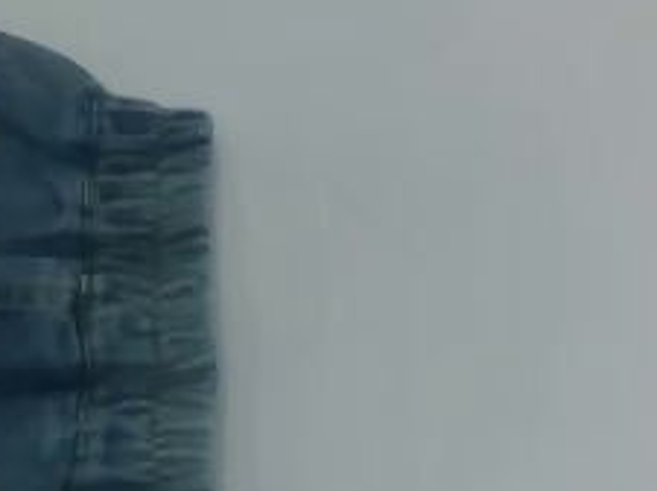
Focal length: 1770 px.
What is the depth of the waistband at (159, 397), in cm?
53.9
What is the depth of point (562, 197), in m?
0.589
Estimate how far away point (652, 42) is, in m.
0.630
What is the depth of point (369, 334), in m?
0.561
